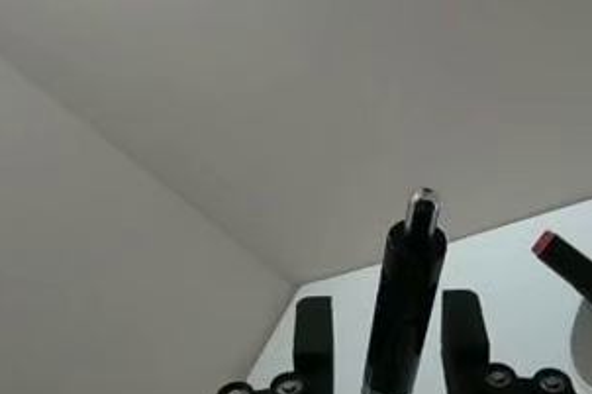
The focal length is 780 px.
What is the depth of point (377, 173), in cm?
78.6
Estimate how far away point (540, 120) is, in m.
0.628
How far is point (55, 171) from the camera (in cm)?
94.8
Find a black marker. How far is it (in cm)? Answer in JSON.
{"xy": [414, 240], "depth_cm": 15.0}
